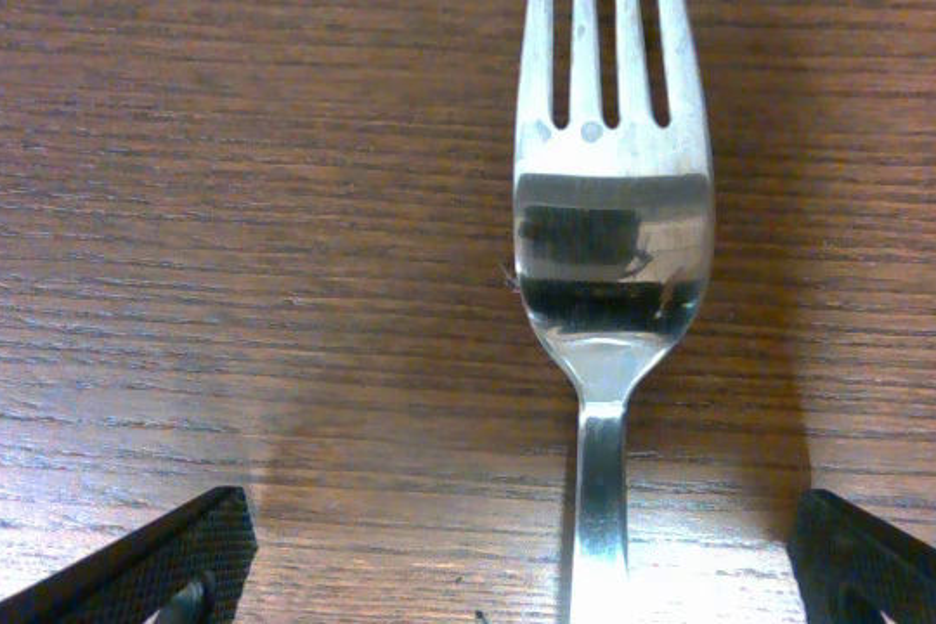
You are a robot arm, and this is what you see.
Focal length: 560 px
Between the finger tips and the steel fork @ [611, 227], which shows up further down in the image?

The finger tips

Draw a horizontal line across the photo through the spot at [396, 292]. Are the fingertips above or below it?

Below

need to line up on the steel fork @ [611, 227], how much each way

Right by 1.4 centimeters and up by 4.9 centimeters

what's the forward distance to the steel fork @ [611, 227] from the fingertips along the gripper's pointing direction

0.6 centimeters

